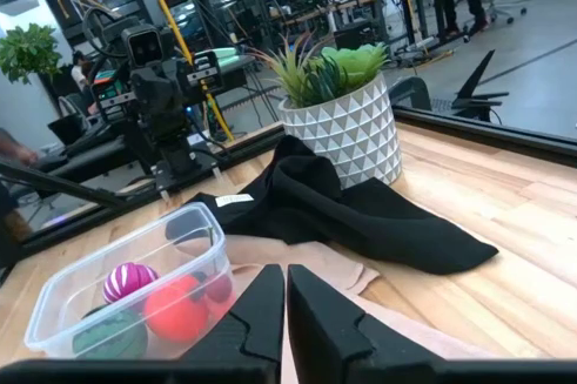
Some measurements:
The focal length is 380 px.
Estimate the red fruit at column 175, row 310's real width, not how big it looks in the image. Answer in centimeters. Looks like 5 centimeters.
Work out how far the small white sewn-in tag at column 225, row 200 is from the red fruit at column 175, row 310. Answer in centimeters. Close to 17 centimeters.
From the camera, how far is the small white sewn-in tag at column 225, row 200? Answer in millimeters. It's about 447 millimeters away.
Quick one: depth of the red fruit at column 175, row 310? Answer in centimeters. Around 32 centimeters.
